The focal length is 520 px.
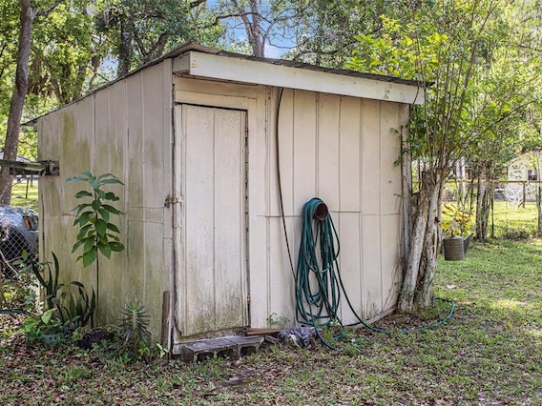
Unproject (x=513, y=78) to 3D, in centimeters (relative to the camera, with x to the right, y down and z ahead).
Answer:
(239, -122, 507)

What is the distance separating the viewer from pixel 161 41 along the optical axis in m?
11.7

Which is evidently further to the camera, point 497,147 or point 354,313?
point 497,147

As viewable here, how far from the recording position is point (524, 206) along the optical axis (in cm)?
1134

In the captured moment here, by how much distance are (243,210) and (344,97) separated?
1.43m

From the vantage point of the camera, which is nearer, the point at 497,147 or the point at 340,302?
the point at 340,302

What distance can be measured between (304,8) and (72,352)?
9.80 metres

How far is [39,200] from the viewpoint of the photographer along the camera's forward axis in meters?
5.64

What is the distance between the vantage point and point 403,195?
199 inches

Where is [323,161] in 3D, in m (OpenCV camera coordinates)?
(0.45, -0.36, 4.51)

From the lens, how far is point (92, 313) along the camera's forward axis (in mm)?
4644

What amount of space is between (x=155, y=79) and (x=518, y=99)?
3449mm

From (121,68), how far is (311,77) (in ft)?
31.0

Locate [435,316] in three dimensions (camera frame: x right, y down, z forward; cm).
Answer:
(156, 108, 490)

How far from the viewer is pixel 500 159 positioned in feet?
30.7

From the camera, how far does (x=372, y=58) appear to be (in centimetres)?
532

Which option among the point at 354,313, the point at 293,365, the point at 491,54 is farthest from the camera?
the point at 491,54

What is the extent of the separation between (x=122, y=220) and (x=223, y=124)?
1198 millimetres

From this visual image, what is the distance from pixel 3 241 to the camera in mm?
6212

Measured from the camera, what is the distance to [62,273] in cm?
533

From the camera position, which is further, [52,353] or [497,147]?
[497,147]

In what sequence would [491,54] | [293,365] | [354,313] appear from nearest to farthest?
[293,365], [354,313], [491,54]

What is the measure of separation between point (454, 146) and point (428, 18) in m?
2.45
